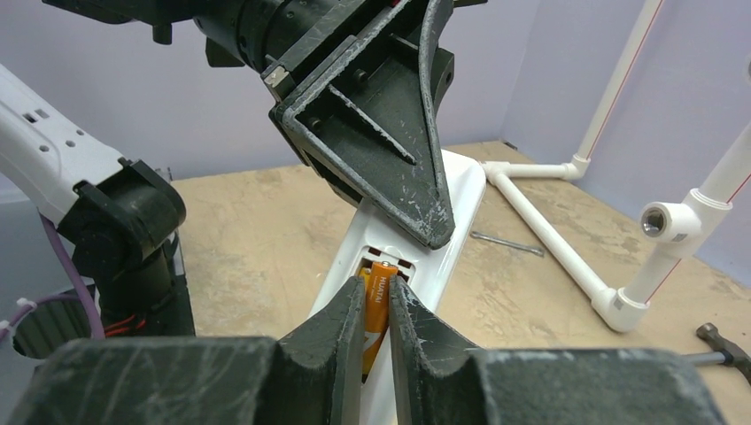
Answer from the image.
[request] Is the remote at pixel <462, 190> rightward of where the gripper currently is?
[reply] Yes
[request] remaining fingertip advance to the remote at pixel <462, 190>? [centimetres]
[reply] 3.7 centimetres
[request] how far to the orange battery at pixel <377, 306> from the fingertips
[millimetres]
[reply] 8 millimetres
